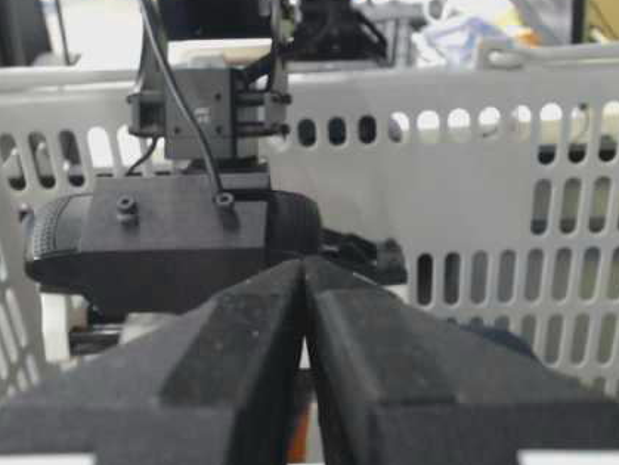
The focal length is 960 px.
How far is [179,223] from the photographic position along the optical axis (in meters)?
0.33

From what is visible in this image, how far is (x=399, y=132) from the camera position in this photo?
0.47 meters

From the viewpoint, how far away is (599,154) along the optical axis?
46.3 centimetres

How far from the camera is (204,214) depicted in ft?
1.09

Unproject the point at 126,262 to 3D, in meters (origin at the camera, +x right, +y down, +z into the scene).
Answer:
(-0.063, 0.010, 0.327)

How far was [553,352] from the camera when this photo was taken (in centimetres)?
51.1

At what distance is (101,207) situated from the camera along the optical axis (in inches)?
13.40

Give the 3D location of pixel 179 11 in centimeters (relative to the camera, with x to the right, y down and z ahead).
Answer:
(-5.0, -8.5, 37.1)

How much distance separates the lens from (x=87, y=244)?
0.33 m

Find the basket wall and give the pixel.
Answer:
[531, 194]

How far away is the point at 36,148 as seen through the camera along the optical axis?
1.596ft

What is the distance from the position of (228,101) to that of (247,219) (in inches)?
1.97
